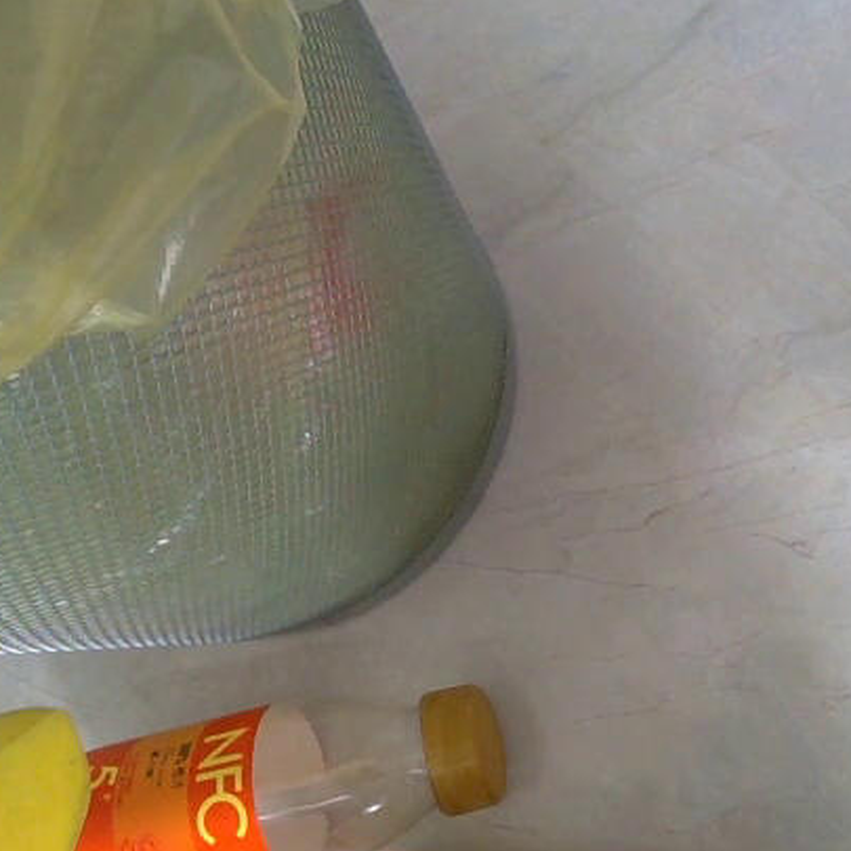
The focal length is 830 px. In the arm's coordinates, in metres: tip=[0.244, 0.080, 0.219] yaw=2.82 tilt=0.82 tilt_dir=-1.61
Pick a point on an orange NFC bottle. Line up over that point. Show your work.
Orange NFC bottle: at (217, 822)
Spot straight below the gripper: (670, 718)
Offset right in the image ≈ -0.139 m
Offset up in the image ≈ -0.030 m
Image right, in the arm's axes = (cos(yaw), sin(yaw)) = (cos(2.82), sin(2.82)) = (-0.949, 0.316)
Image up, in the arm's axes = (-sin(yaw), cos(yaw)) = (-0.316, -0.949)
Move = offset right × image right + offset up × image up = -0.139 × (-0.949, 0.316) + (-0.030) × (-0.316, -0.949) = (0.141, -0.015) m
New position = tip + move = (0.244, 0.080) + (0.141, -0.015) = (0.385, 0.065) m
Length of the move = √(0.141² + (-0.015)²) = 0.142 m
Already lined up (within 0.02 m)? 0.142 ≥ 0.02, so no
